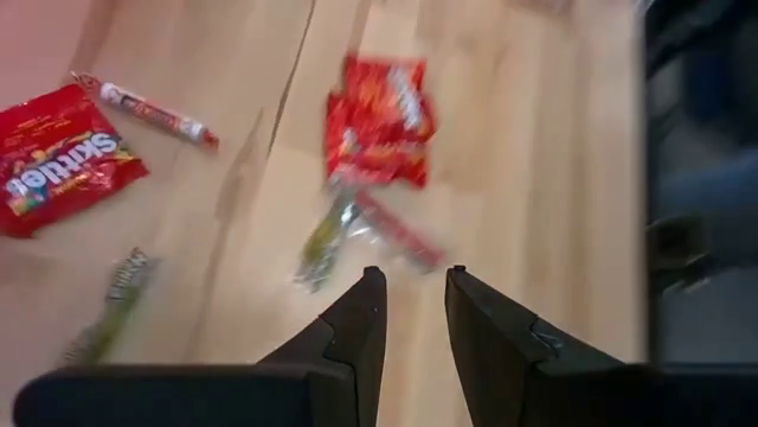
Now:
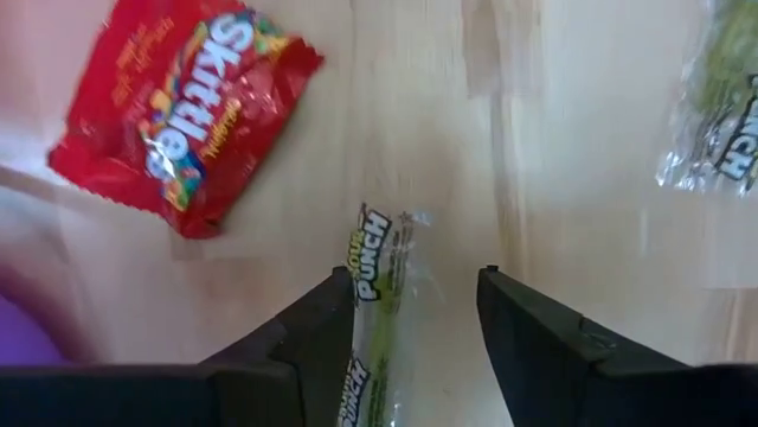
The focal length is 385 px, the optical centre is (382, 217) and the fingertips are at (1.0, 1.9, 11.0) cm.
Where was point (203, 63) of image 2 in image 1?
[78, 149]
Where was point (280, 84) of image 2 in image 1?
[118, 175]
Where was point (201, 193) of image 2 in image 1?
[36, 210]
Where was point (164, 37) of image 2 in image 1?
[59, 126]
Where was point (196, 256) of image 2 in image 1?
[2, 247]
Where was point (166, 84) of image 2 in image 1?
[47, 149]
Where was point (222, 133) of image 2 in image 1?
[71, 185]
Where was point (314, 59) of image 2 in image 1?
[143, 171]
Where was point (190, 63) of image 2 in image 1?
[70, 145]
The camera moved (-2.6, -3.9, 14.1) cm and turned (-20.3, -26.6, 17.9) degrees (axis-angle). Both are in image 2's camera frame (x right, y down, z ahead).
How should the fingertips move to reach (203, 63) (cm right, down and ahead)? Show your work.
Match in image 1: (78, 149)
Lens distortion: small
Corrected for the turn = (78, 149) rotated by (20.3, 26.6, -17.9) degrees = (264, 89)
Disparity in x = 264 - 203 = 61 px
Pixels from centre = 264 - 382 = -118 px
Depth = (focal length · move right - pixels from centre · move ahead) / disparity = (385 · (-2.6) - (-118) · 14.1) / 61 = (-1001 - (-1663.8)) / 61 = 662.8 / 61 = 10.9 cm
Right of the camera = (x - centre x) · depth / focal length = (203 - 382) · 10.9 / 385 = -5.1 cm
Down from the camera = (y - centre y) · depth / focal length = (63 - 217) · 10.9 / 385 = -4.4 cm
Offset = (right, down, depth) - fingertips = (-5.1, -4.4, 10.9) - (1.0, 1.9, 11.0) = (-6.1, -6.3, -0.1) cm
Between the fingers? no
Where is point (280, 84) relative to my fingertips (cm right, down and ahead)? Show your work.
Match in image 1: (118, 175)
Lens distortion: small, but the parallax is too slight for a reliable depth
Depth ≈ 11.8 cm
Right of the camera = (x - centre x) · depth / focal length = (280 - 382) · 11.8 / 385 = -3.1 cm
Down from the camera = (y - centre y) · depth / focal length = (84 - 217) · 11.8 / 385 = -4.1 cm
Offset = (right, down, depth) - fingertips = (-3.1, -4.1, 11.8) - (1.0, 1.9, 11.0) = (-4.1, -6.0, 0.8) cm
Between the fingers? no
